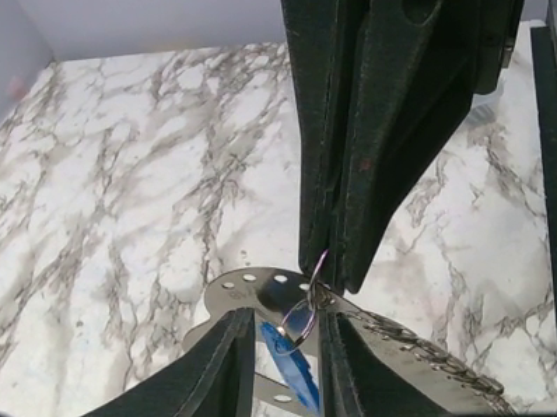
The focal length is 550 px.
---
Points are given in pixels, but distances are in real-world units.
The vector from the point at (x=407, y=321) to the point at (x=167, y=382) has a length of 0.368 m.
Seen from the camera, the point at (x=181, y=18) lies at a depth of 0.825 m.
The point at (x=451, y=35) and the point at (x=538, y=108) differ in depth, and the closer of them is the point at (x=451, y=35).
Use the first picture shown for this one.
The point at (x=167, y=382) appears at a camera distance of 0.092 m.
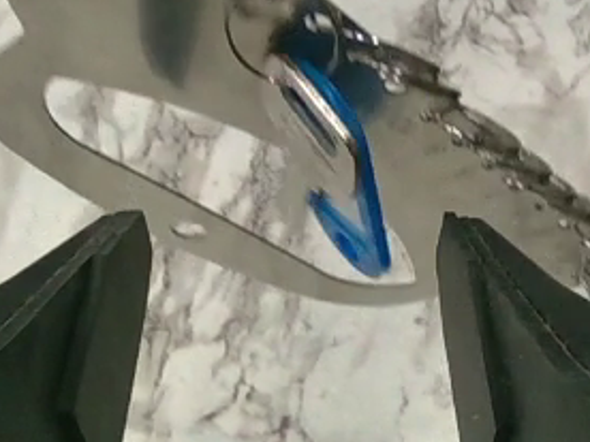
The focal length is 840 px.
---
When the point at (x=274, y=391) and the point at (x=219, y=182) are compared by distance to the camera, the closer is the point at (x=274, y=391).
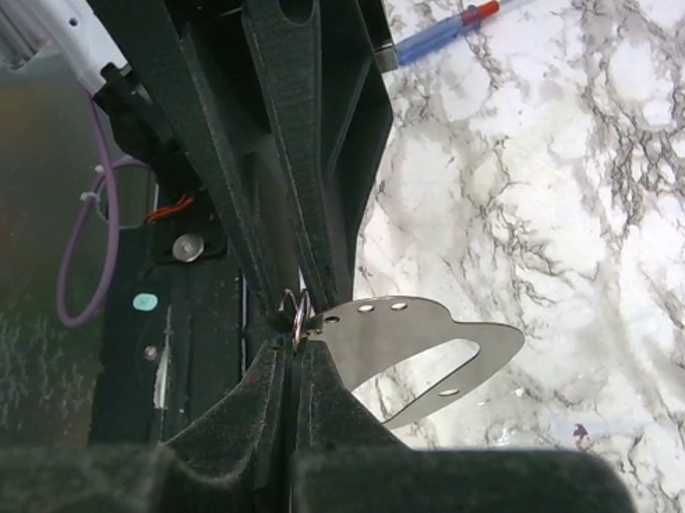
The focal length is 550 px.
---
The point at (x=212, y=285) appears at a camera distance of 0.476 m.
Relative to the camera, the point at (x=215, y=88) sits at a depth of 0.143 m.
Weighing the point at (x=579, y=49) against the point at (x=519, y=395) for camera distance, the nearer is the point at (x=519, y=395).
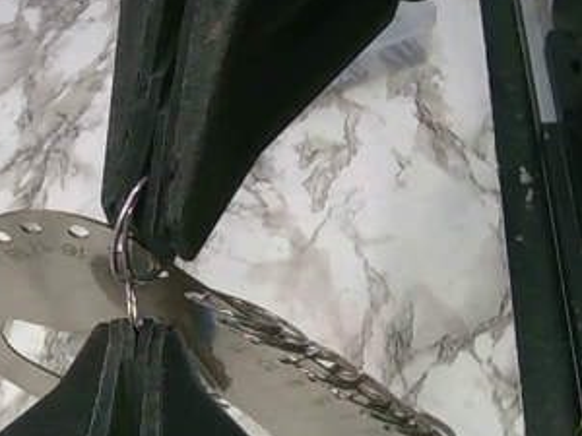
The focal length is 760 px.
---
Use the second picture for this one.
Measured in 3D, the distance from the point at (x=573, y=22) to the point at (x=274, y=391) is 0.268 m.
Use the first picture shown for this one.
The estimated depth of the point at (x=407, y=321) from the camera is 0.434 m.
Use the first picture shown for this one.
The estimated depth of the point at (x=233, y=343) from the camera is 0.115 m.
